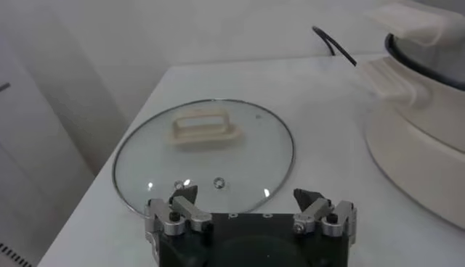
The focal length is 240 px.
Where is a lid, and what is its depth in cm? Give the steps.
Position in the image: (215, 144)
Edges: (116, 158), (294, 154)
Size in pixels = √((294 - 116)² + (158 - 154)²) = 178 px
Real size ≈ 27.3 cm
Distance = focal length · real size / size in pixels = 240 · 27.3 / 178 = 36.8 cm
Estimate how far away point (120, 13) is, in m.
0.577
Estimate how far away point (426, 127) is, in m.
0.237
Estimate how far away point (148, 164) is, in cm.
35.5
